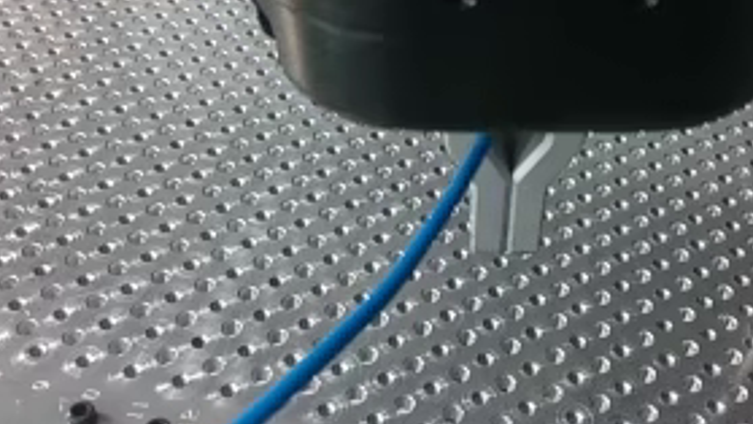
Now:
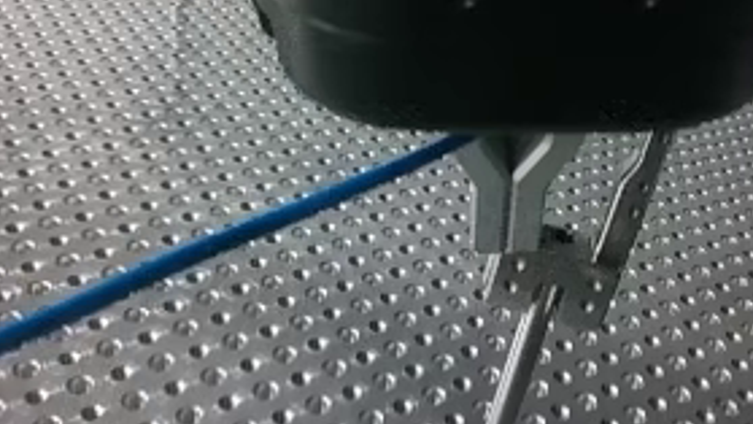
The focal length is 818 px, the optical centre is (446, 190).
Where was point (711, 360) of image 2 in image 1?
out of view
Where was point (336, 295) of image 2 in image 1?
[618, 166]
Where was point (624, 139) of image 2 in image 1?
out of view
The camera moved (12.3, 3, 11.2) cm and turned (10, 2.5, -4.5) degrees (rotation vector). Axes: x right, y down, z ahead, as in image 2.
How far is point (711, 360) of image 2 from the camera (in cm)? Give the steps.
Match in image 1: out of view, so can't triangulate
Depth by eye ≈ 36.8 cm
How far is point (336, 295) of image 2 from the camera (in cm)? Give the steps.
Match in image 1: (618, 166)
Lens distortion: small
Without the rotation = (618, 166) rotated by (-10, -2.5, 4.5) degrees = (578, 321)
Disparity in x = 578 − 336 = 242 px
Pixels from centre = 578 − 446 = 132 px
Depth = (focal length × move right − pixels from centre × move ahead) ÷ disparity = (818 × 12.3 − 132 × 11.2) ÷ 242 = (10061.4 − 1478.4) ÷ 242 = 8583 ÷ 242 = 35.5 cm
